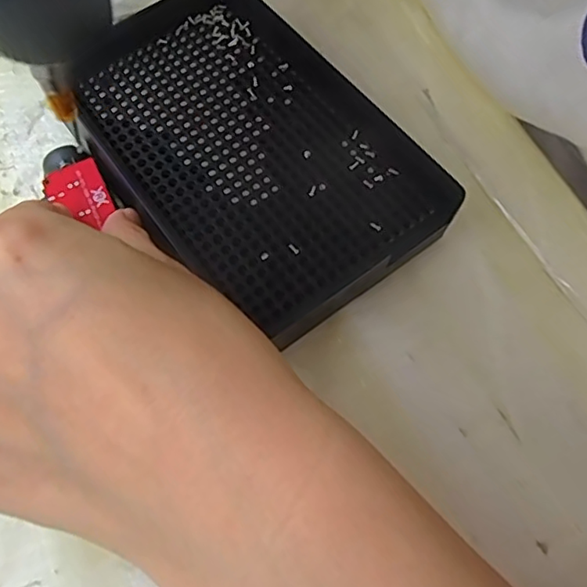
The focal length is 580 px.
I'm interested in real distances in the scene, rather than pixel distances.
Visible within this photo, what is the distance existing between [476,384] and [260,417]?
4.62 inches

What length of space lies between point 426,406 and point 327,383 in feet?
0.11

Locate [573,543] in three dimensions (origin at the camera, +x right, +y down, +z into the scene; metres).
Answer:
(0.079, 0.071, 0.198)

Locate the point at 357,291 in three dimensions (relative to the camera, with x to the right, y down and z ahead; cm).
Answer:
(2.0, -0.2, 20.2)

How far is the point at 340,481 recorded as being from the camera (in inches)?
4.37

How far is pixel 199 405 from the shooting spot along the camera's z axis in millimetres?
113

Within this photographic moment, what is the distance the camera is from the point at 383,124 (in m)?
0.22

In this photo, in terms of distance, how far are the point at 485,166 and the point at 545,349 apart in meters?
0.07

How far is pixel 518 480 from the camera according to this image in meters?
0.20

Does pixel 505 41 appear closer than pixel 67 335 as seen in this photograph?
No

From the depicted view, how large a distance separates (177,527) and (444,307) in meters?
0.14

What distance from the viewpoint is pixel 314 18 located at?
26.4 cm

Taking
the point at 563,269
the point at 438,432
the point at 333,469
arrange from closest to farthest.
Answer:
the point at 333,469 → the point at 438,432 → the point at 563,269

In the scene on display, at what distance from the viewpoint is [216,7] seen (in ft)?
0.77

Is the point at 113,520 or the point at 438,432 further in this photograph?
the point at 438,432

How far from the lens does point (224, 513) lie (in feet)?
0.36

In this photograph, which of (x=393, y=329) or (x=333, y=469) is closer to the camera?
(x=333, y=469)

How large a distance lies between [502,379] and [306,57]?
139 mm

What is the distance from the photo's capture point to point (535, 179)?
241 millimetres

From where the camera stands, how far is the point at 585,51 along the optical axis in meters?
0.19

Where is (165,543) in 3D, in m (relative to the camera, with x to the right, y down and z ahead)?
(-0.025, 0.046, 0.114)

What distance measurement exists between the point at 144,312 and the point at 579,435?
153mm

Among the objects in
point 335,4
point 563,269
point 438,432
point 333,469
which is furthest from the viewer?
point 335,4
